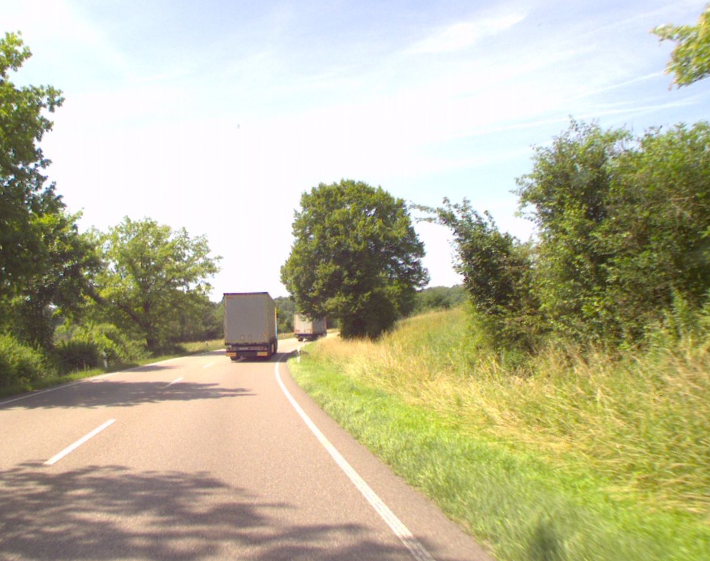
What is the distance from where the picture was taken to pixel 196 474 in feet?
21.6

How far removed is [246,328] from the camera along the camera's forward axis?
34206mm

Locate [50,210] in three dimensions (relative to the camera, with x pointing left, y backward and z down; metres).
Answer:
(9.34, -17.77, -2.19)

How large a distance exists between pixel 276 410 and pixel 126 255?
1456 inches

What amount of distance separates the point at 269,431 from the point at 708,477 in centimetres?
585

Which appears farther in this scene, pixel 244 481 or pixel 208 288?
pixel 208 288

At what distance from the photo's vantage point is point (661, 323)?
1076cm

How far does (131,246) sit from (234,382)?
99.7 feet

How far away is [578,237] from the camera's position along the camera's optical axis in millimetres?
12539

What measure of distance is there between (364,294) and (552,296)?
3055 centimetres

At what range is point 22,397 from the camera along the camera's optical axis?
50.1 feet

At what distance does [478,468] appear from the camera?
6.35 meters

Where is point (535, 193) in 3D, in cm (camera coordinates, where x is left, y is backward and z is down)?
(-328, -1346, -162)

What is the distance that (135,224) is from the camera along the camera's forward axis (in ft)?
163

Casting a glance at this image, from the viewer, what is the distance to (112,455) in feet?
24.7

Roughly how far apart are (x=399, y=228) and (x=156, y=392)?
30.3m

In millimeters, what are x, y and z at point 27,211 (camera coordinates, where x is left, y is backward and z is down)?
(10161, -17808, -2202)

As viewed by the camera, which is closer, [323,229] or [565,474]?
[565,474]

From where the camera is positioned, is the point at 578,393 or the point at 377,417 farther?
the point at 377,417

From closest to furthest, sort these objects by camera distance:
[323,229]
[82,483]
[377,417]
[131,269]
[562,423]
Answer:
1. [82,483]
2. [562,423]
3. [377,417]
4. [323,229]
5. [131,269]

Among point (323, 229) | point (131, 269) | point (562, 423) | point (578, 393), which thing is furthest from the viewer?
point (131, 269)

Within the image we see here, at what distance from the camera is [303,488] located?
6.16m

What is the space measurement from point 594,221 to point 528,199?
148 centimetres
